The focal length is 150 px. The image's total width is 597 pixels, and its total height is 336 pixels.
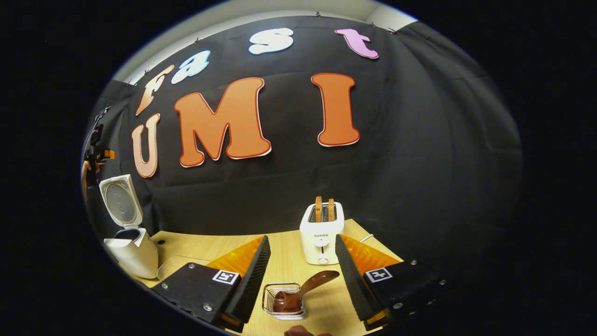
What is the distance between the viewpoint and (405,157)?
1.574ft

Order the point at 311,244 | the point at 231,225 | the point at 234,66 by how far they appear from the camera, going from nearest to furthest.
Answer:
the point at 311,244, the point at 234,66, the point at 231,225

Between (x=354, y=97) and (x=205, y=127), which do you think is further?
(x=354, y=97)

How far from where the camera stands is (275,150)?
18.86 inches

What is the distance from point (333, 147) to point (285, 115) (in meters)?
0.203

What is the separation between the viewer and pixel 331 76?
43.6 cm

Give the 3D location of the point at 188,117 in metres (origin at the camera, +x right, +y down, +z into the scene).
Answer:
(-0.402, -0.225, 0.397)

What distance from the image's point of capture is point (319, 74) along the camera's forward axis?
1.411 feet

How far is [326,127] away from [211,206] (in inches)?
21.77

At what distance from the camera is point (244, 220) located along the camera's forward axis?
0.552m

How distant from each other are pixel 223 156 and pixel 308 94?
0.375 meters

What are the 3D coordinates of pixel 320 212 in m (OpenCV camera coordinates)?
(0.060, 0.133, 0.416)

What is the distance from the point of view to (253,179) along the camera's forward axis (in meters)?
0.500

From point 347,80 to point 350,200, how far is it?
21.44 inches

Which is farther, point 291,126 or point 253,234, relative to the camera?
point 253,234

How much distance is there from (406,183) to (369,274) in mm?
571

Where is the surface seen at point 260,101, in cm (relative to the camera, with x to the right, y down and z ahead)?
(-12.6, -25.9, 42.7)

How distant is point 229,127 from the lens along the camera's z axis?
1.404 ft

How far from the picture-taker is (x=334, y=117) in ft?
1.553

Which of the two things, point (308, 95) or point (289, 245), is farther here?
point (289, 245)

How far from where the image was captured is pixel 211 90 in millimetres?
394

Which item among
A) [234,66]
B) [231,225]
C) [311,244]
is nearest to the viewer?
[311,244]

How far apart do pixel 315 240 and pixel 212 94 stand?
0.619m
